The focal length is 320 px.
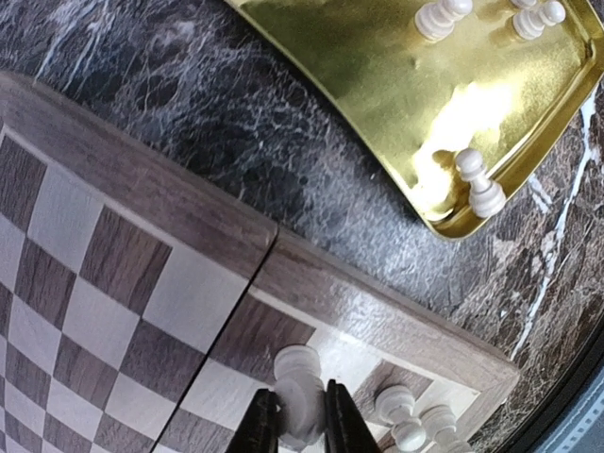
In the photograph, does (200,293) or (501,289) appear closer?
(200,293)

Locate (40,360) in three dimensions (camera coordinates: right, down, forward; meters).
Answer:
(-0.118, 0.062, 0.109)

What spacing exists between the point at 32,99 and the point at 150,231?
0.241 feet

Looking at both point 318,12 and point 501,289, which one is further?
point 501,289

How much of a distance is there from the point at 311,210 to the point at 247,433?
0.09m

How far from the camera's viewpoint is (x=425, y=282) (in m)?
0.14

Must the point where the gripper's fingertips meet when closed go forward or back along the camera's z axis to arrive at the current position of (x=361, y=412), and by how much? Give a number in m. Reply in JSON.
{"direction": "forward", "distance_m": 0.027}

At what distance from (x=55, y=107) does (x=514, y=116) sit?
19.4 cm

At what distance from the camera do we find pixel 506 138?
0.404 feet

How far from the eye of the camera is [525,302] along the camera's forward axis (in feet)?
0.47

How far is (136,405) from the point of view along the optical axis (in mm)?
114

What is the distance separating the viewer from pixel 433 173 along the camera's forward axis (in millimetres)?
125

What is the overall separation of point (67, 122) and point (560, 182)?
0.744ft

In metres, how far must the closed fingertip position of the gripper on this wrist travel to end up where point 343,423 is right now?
0.03

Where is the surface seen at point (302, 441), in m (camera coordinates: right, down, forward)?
(0.002, 0.060, 0.077)

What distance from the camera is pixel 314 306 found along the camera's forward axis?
0.355 ft

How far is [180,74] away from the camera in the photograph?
0.12 meters

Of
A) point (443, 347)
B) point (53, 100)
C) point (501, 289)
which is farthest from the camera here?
point (501, 289)

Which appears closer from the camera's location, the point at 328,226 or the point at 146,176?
the point at 146,176

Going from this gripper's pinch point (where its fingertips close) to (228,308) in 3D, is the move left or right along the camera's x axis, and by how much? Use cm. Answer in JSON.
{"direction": "left", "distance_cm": 2.5}

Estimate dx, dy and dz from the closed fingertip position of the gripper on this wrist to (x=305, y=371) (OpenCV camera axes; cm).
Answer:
(0.1, -0.8, 0.4)

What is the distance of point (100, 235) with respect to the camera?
100 mm

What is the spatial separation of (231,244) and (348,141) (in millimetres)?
61

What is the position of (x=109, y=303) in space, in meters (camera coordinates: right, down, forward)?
(-0.069, 0.028, 0.105)

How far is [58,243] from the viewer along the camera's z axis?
0.328ft

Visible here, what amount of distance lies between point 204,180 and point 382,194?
2.79 inches

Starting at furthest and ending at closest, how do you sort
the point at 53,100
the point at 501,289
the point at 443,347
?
1. the point at 501,289
2. the point at 443,347
3. the point at 53,100
